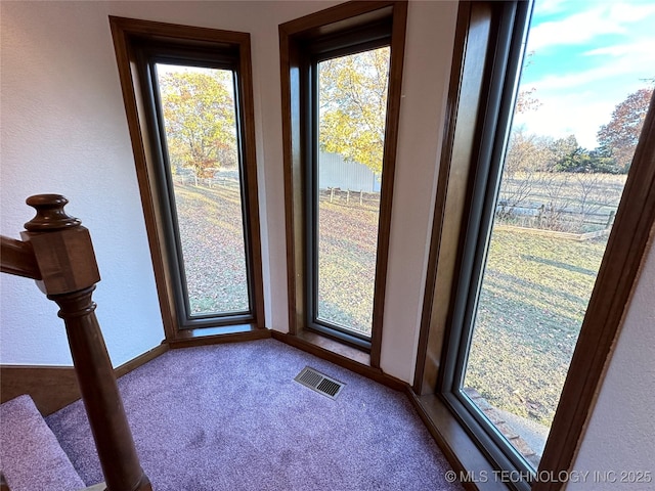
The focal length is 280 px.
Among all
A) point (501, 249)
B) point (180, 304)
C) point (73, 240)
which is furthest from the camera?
point (180, 304)

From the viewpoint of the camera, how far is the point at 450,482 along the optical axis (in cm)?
117

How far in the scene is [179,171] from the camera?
1.80m

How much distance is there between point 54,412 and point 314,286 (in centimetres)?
157

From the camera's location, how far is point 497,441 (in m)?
1.22

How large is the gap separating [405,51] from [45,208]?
4.35ft

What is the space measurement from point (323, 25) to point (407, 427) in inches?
81.2

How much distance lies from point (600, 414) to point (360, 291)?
1.24m

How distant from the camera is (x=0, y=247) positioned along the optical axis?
1.52ft

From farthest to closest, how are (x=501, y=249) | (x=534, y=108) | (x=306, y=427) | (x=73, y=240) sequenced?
1. (x=306, y=427)
2. (x=501, y=249)
3. (x=534, y=108)
4. (x=73, y=240)

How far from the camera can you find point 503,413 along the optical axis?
1243 mm

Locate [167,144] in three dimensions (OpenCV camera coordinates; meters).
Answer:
(-1.01, -0.63, 1.75)

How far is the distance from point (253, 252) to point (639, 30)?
188cm

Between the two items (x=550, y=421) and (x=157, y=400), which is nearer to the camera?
(x=550, y=421)

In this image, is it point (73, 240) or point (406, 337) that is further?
point (406, 337)

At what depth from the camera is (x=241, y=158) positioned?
1.84 meters

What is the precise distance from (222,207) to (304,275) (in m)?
0.74

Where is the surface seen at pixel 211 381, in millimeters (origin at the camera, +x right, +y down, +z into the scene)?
(-717, 837, 1711)

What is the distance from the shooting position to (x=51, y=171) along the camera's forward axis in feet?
4.38

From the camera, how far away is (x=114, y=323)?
1.65m

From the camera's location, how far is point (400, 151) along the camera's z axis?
4.31 ft

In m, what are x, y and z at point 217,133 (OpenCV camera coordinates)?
(-0.70, -0.71, 1.76)

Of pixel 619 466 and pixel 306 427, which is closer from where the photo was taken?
pixel 619 466
